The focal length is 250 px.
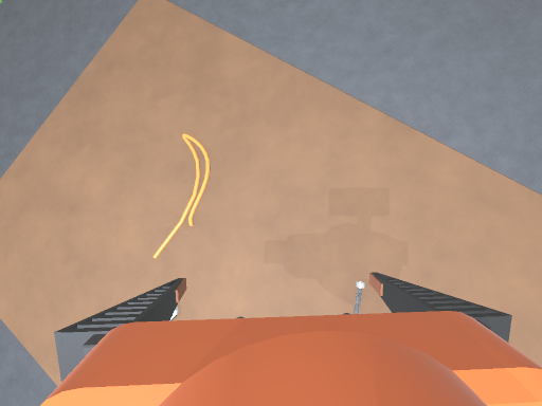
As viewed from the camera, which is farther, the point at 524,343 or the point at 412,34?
the point at 412,34

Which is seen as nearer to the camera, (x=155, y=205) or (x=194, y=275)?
(x=194, y=275)

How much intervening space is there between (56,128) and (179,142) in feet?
0.704

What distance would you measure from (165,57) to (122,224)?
0.260 m

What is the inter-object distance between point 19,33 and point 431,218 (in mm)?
2074

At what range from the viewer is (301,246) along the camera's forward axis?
0.300 metres

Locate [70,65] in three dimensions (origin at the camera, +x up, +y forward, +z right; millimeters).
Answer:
(688, 1232, -999)

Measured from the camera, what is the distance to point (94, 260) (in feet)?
1.120

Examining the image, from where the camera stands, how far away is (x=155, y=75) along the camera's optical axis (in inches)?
14.87

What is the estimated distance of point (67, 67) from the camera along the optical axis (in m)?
1.233

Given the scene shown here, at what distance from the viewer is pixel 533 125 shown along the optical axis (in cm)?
85.1

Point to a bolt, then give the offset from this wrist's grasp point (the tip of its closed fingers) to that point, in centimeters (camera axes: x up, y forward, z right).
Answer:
(359, 296), offset (-5.9, 13.1, 9.3)

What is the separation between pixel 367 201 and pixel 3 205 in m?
0.536

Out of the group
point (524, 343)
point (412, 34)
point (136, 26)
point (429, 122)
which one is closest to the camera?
point (524, 343)

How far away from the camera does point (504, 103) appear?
0.877 meters

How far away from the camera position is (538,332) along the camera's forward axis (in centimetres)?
24.9

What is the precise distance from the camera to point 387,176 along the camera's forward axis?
11.74 inches

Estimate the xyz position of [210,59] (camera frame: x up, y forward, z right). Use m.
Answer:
(0.213, 0.367, -0.090)
